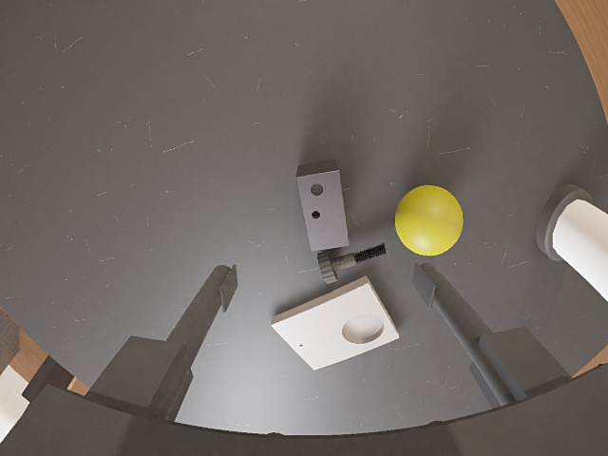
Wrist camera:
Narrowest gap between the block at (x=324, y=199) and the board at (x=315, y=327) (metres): 0.060
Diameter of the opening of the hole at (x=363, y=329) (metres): 0.047
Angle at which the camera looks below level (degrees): 64
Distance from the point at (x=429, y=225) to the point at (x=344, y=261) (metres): 0.083
